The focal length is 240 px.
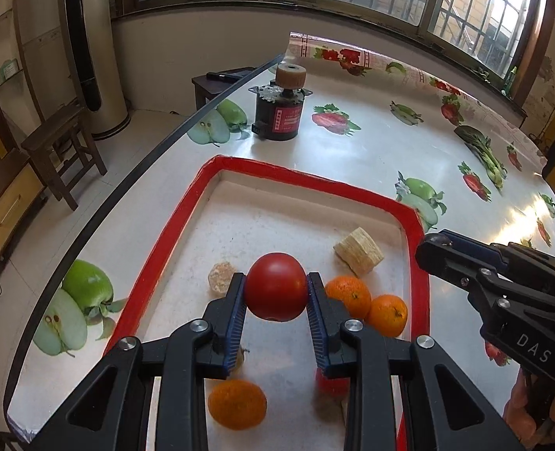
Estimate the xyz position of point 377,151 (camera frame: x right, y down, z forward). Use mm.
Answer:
(139, -102, 304)

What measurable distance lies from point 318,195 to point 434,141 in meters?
0.308

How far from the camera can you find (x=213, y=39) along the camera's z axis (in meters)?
1.081

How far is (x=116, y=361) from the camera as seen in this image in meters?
0.057

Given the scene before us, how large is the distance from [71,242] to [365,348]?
1.411 meters

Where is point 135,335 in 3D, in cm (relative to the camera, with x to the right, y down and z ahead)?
(-10.1, 8.0, 13.7)

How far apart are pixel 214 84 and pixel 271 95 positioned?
907mm

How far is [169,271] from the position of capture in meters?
0.176

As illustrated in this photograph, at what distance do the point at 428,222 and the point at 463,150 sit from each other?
11.09 inches

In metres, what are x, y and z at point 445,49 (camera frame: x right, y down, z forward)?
(0.834, -0.857, 0.728)

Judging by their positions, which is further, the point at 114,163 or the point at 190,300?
the point at 114,163

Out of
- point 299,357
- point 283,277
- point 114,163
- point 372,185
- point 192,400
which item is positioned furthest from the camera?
point 114,163

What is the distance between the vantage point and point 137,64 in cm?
126.9

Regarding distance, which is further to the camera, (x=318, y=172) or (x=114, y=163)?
(x=114, y=163)

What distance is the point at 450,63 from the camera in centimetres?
78.5

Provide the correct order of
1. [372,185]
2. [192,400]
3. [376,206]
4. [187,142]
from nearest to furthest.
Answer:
[192,400] → [376,206] → [187,142] → [372,185]

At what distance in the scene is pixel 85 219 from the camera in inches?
40.16

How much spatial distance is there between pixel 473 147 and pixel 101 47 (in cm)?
194.2

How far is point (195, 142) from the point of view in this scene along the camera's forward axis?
244mm

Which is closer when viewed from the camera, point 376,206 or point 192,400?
point 192,400

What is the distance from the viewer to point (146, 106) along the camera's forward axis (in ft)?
5.255

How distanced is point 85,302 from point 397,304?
23.6 cm

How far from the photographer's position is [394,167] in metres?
0.288
